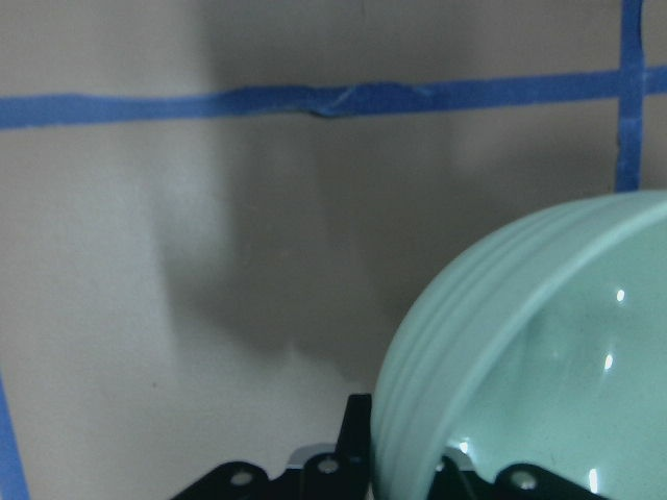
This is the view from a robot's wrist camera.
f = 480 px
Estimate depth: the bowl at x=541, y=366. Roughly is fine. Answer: about 18 centimeters
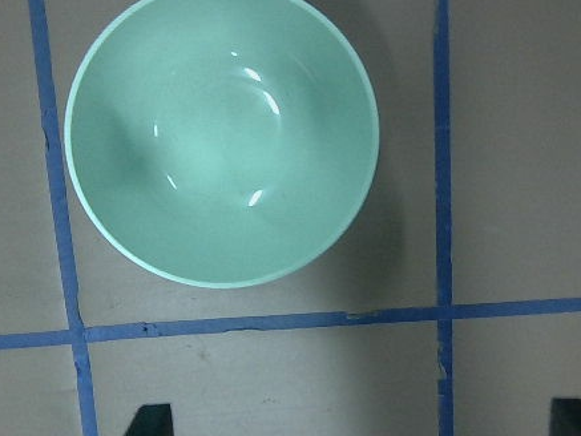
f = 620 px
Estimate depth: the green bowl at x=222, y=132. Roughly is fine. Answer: about 37 centimeters
